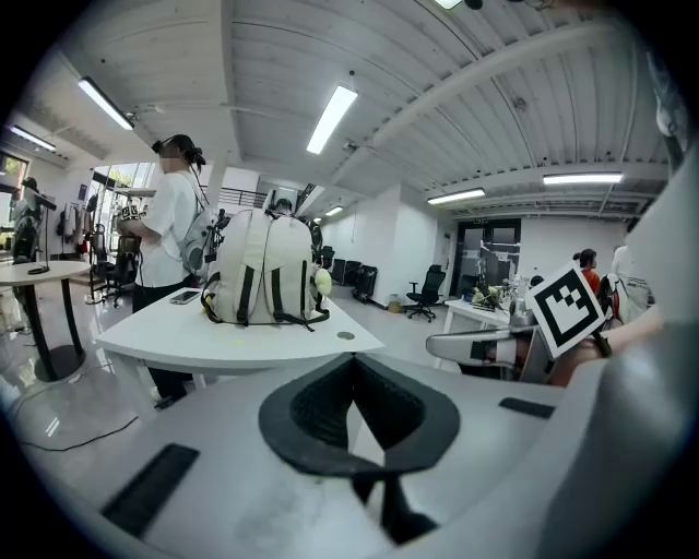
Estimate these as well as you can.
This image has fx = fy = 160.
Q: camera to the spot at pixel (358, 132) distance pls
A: 6.5 feet
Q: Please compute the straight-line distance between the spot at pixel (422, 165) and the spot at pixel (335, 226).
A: 11.4 feet
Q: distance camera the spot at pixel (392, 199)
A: 11.7 feet
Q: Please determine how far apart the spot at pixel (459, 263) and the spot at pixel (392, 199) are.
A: 9.9 feet
